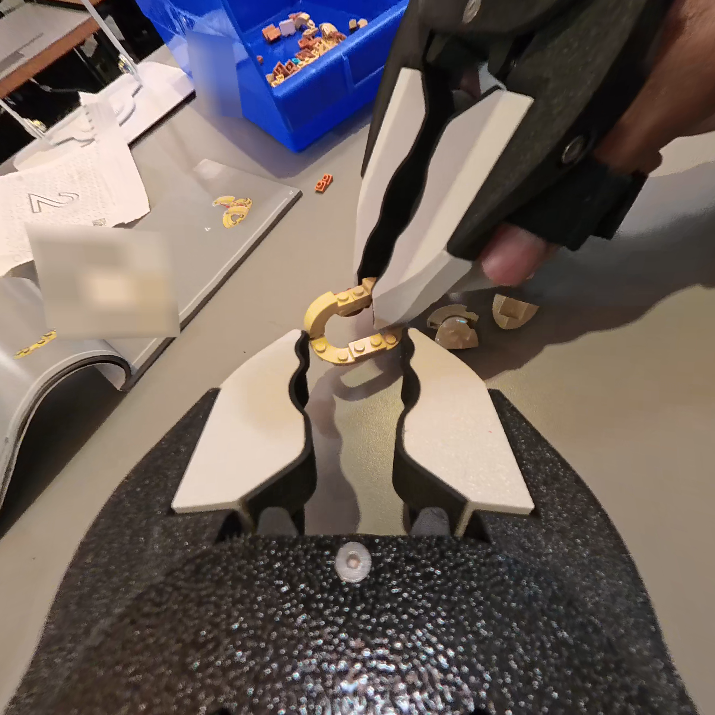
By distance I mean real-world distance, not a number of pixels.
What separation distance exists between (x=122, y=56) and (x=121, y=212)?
257mm

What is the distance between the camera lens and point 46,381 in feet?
0.526

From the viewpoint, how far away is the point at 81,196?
0.299m

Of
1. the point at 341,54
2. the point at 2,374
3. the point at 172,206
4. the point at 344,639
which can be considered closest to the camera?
the point at 344,639

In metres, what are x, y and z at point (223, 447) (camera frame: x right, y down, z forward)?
(-0.033, 0.022, 0.073)

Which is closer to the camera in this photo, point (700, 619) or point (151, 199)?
point (700, 619)

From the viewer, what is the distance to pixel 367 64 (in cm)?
23.4

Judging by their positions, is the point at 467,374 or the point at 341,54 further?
the point at 341,54

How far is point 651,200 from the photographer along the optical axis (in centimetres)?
17.6

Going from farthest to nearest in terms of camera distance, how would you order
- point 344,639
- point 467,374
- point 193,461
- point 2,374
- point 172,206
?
1. point 172,206
2. point 2,374
3. point 467,374
4. point 193,461
5. point 344,639

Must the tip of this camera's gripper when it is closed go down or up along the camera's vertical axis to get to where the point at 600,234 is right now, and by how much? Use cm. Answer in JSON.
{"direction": "up", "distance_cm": 3.5}

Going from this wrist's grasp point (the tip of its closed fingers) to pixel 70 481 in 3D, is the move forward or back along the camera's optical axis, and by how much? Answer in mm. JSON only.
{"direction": "forward", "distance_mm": 38}

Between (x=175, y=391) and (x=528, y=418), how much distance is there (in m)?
0.205

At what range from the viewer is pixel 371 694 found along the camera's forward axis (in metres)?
0.037

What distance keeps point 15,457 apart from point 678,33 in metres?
0.306

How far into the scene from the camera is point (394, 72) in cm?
11.5

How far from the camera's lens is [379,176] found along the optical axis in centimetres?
12.3

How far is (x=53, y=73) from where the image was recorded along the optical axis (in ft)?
3.520

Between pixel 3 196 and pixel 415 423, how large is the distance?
1.463ft

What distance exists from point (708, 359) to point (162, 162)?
446mm

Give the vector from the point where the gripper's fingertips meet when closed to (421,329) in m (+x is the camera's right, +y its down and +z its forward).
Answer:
(0.038, -0.005, 0.031)

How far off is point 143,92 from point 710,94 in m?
0.537

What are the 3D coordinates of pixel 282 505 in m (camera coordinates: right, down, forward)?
(-0.017, 0.034, 0.069)

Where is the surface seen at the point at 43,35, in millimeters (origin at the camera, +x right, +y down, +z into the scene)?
(-1113, -1141, 1062)

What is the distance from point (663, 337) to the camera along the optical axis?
14.5cm

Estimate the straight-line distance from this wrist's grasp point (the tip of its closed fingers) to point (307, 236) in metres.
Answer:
0.118

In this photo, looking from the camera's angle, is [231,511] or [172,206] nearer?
[231,511]
